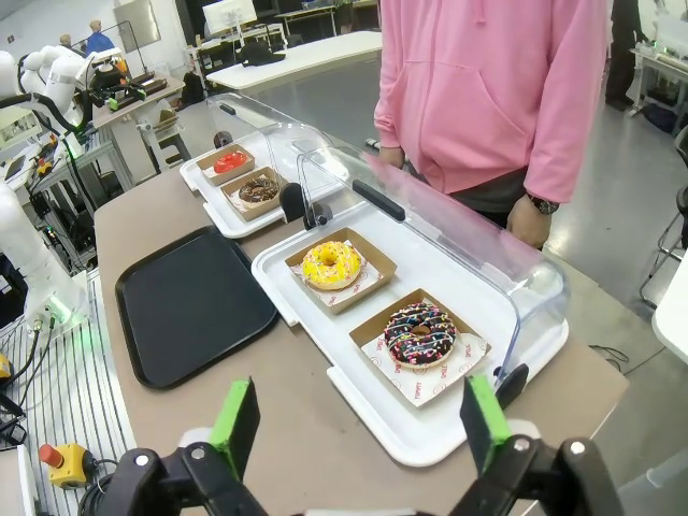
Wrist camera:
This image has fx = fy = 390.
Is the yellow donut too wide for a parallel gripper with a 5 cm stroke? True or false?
true

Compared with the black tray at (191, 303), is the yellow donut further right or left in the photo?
right

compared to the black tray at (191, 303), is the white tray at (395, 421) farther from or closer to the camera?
closer

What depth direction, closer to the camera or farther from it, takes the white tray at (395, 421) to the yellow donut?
farther

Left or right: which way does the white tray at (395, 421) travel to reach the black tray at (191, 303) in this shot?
left

